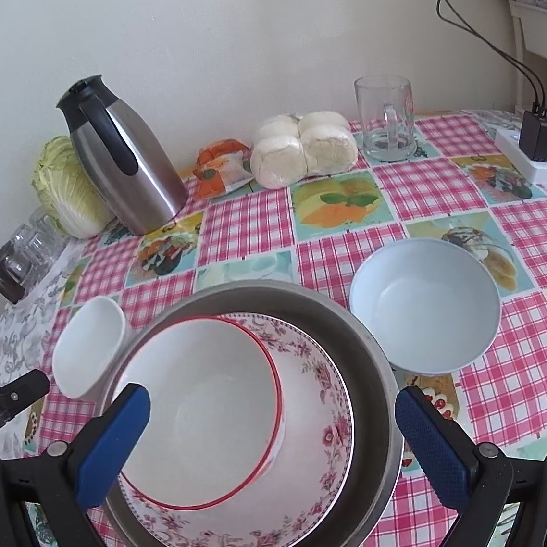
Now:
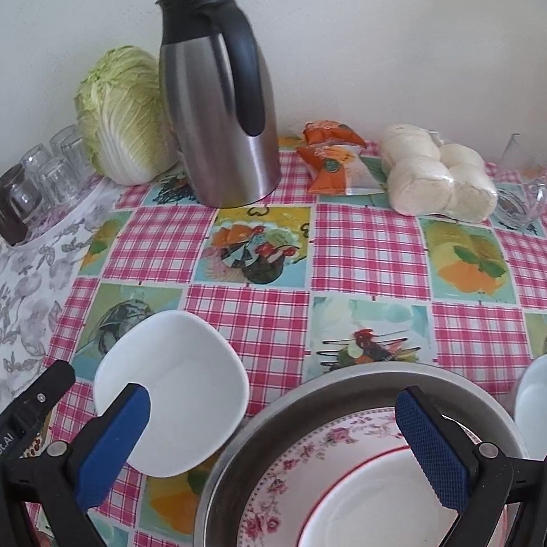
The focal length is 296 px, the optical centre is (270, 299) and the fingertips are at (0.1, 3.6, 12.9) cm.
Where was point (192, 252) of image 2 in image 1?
[125, 269]
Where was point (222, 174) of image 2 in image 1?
[139, 209]
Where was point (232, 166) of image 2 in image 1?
[145, 202]
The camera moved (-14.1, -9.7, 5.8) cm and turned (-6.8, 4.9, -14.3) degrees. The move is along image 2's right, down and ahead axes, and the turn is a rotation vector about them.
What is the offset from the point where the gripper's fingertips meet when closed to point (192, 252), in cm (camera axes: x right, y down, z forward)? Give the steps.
Match in image 1: (125, 269)
Lens distortion: too large to triangulate
Depth ≈ 32.0 cm
Right of the camera ≈ -8.6 cm
Down from the camera ≈ -5.3 cm
Offset = (right, down, depth) - fingertips = (-8.6, -5.3, 32.0) - (0.1, 3.6, 12.9) = (-8.7, -8.9, 19.1) cm
If I closed now, would that point be between the fingertips? no
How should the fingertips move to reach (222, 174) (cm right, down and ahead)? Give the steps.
Match in image 1: (139, 209)
Lens distortion: too large to triangulate
Depth ≈ 31.9 cm
Right of the camera ≈ -5.6 cm
Down from the camera ≈ -14.6 cm
Offset = (right, down, depth) - fingertips = (-5.6, -14.6, 31.9) - (0.1, 3.6, 12.9) = (-5.7, -18.2, 19.0) cm
If I closed now, would that point be between the fingertips? no
